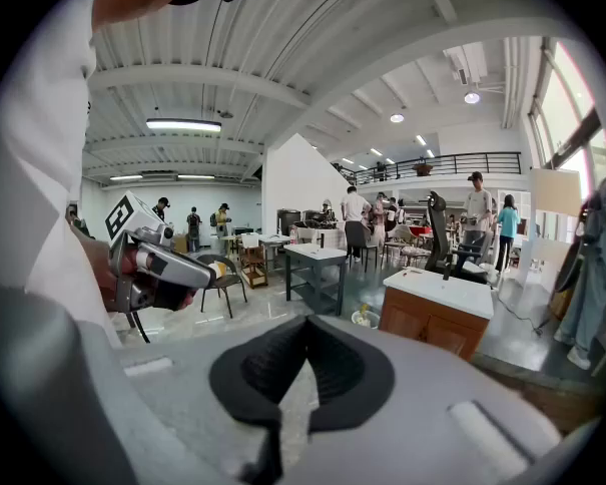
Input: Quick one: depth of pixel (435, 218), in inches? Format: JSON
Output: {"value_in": 43.1}
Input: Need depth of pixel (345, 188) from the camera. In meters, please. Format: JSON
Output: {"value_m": 5.666}
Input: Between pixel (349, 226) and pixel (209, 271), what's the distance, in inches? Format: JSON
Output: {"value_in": 93.9}
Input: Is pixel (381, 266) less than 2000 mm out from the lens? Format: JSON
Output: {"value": false}
